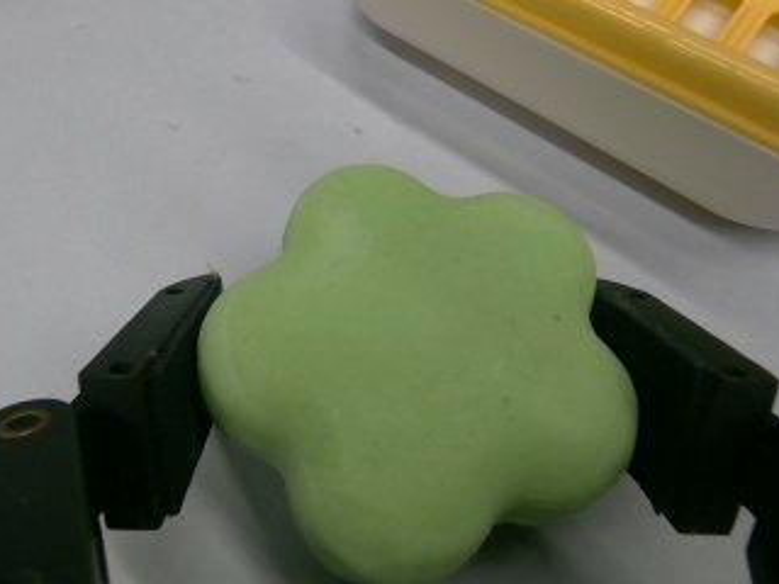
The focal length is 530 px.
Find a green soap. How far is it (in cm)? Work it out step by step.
Position in the image: (412, 373)
Endpoints: (246, 447), (593, 271)
Size in pixels = √((593 - 246)² + (447 - 271)²) = 389 px
True size ≈ 5.2 cm
Depth = focal length × true size / size in pixels = 530 × 5.2 / 389 = 7.1 cm
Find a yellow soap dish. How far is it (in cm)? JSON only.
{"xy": [712, 88], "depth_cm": 9.3}
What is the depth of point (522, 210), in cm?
7.5
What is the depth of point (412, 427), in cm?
6.3
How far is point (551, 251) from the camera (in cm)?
7.2
